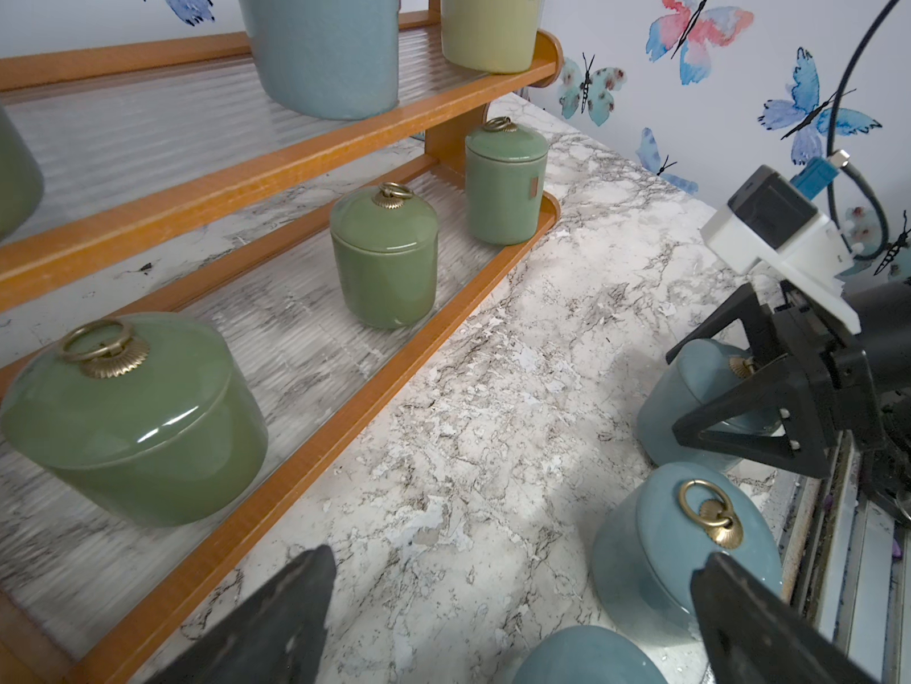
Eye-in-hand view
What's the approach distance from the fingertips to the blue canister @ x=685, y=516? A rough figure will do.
7 cm
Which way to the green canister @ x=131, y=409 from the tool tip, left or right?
left
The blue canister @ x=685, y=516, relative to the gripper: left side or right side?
right
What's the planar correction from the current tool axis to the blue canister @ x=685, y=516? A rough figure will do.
right: 8 cm, down: 6 cm
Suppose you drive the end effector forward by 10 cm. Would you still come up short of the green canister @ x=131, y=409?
no
